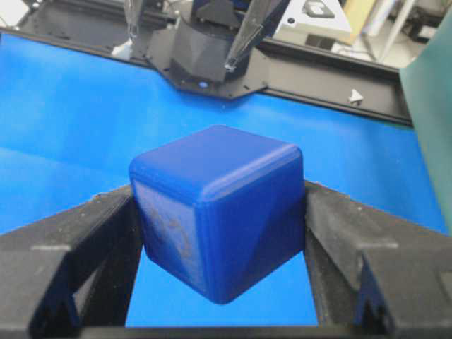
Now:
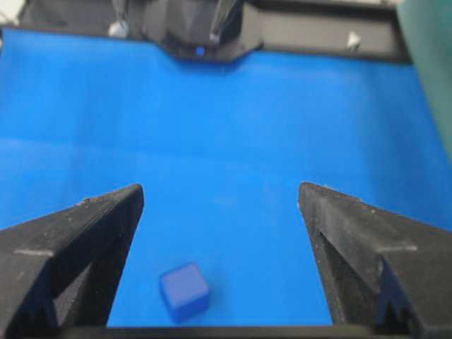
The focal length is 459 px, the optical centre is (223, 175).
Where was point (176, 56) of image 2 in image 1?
[178, 86]
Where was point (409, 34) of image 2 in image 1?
[411, 98]
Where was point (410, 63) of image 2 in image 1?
[410, 125]
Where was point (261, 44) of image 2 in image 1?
[265, 87]
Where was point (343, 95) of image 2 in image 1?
[342, 149]
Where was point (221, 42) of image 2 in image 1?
[225, 79]
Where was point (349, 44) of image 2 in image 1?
[351, 99]
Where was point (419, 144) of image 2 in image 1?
[414, 208]
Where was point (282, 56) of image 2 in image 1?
[284, 101]
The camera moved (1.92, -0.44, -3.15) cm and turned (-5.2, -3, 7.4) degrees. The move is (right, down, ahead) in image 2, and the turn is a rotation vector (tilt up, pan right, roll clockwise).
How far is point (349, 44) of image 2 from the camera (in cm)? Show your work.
In image 1: (351, 99)
Lens distortion: small
With the camera's turn undone = (351, 99) rotated by (5.2, 3, -7.4) degrees = (366, 36)
Disparity in x = 366 − 349 = 17 px
Pixels from centre = 366 − 223 = 143 px
Depth = (focal length × move right − pixels from centre × move ahead) ÷ disparity = (459 × 1.92 − 143 × (-3.15)) ÷ 17 = (881.28 − (-450.45)) ÷ 17 = 1331.73 ÷ 17 = 78.3 cm
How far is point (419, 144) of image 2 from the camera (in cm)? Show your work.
In image 1: (414, 208)
Lens distortion: small
With the camera's turn undone = (414, 208) rotated by (5.2, 3, -7.4) degrees = (443, 140)
Disparity in x = 443 − 419 = 24 px
Pixels from centre = 443 − 223 = 220 px
Depth = (focal length × move right − pixels from centre × move ahead) ÷ disparity = (459 × 1.92 − 220 × (-3.15)) ÷ 24 = (881.28 − (-693)) ÷ 24 = 1574.28 ÷ 24 = 65.6 cm
